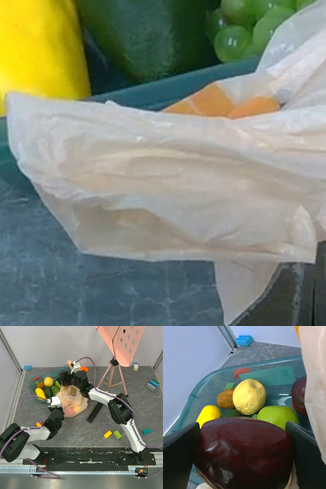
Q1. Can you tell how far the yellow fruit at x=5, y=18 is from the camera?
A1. 0.287 m

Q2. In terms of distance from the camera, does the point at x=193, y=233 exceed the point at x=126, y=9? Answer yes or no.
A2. No

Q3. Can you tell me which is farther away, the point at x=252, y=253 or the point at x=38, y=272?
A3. The point at x=38, y=272

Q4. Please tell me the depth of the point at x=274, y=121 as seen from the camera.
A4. 0.143 m

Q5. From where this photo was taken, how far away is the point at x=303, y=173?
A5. 0.142 m

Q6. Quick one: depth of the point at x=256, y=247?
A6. 0.151 m

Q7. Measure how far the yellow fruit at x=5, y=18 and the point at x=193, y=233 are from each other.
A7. 0.169 m

